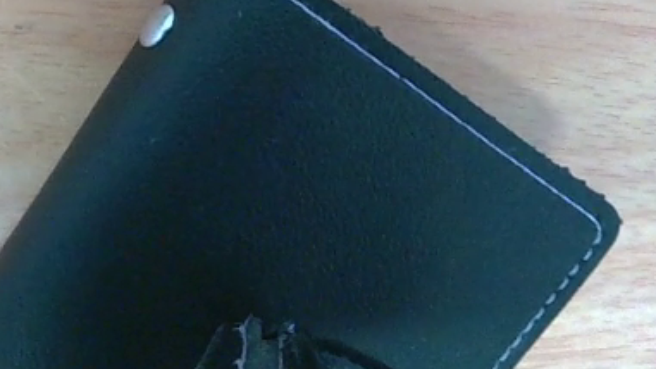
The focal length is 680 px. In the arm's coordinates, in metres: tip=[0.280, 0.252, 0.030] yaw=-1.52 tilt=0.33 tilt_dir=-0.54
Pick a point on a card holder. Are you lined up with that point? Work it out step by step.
Card holder: at (279, 193)
Where the gripper would land: (261, 359)
Offset right in the image: about 0.003 m
Offset up in the image: about 0.023 m
Image right, in the arm's axes = (cos(yaw), sin(yaw)) = (cos(-1.52), sin(-1.52)) = (0.051, -0.999)
Image up, in the arm's axes = (-sin(yaw), cos(yaw)) = (0.999, 0.051)
Move = offset right * image right + offset up * image up = 0.003 * (0.051, -0.999) + 0.023 * (0.999, 0.051) = (0.023, -0.002) m
New position = tip + move = (0.280, 0.252) + (0.023, -0.002) = (0.303, 0.250) m
Distance to move = sqrt(0.023^2 + (-0.002)^2) = 0.023 m
Lined up (within 0.02 m)? 0.023 >= 0.02, so no
